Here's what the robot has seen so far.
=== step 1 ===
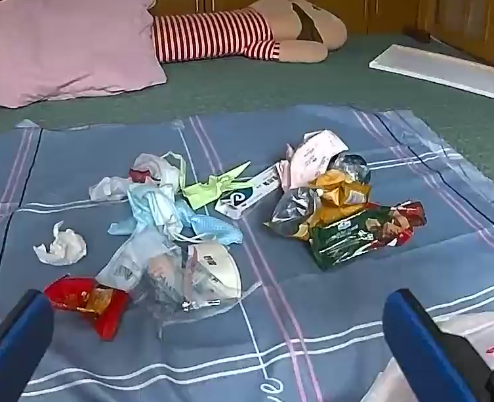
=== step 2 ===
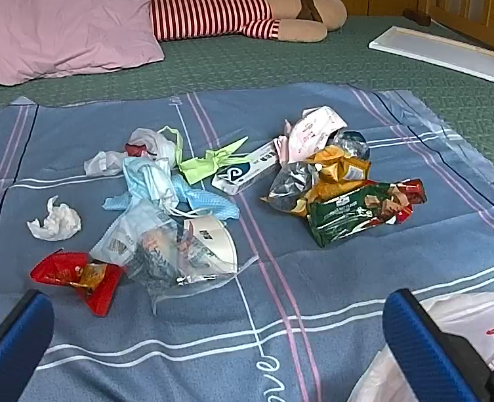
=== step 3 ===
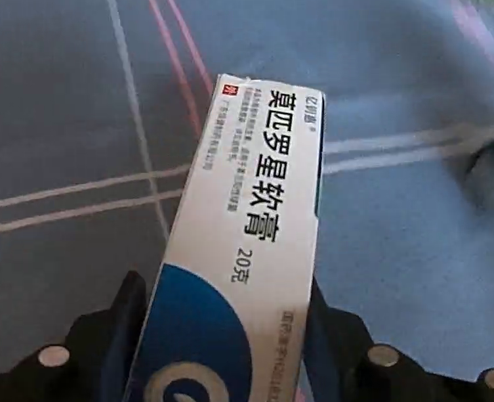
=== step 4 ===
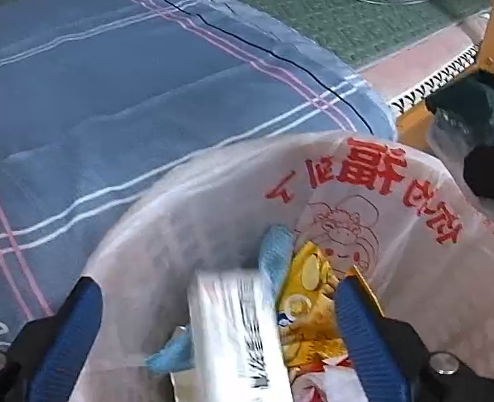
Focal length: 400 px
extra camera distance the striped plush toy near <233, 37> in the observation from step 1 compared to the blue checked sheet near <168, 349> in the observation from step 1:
860 millimeters.
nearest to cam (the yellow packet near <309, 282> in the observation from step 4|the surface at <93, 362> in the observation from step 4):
The surface at <93, 362> in the observation from step 4.
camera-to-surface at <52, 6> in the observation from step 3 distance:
255 millimeters.
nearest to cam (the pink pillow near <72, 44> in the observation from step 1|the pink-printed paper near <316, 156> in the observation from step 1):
The pink-printed paper.
